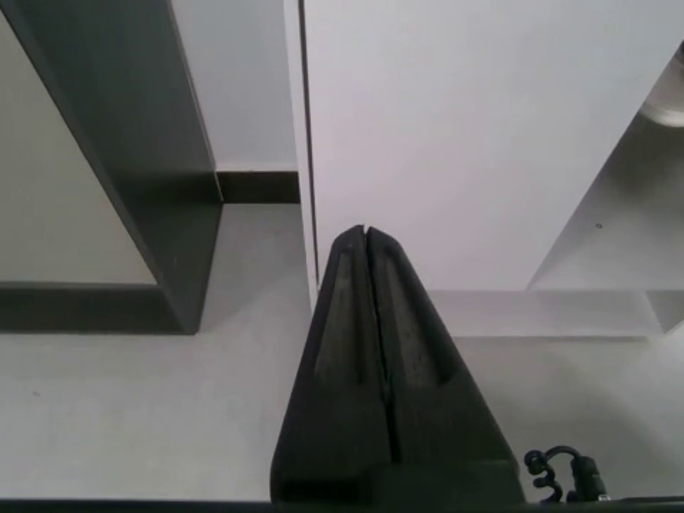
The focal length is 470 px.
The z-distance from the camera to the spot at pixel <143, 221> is 0.467 m.
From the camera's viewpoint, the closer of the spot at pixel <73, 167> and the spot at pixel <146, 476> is the spot at pixel <73, 167>.
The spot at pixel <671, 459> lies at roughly 0.557 m from the camera.
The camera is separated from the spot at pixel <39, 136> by 0.358 m.
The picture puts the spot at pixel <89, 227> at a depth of 0.446 m.
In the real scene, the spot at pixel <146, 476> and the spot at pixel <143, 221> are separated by 0.304 m, point to point.
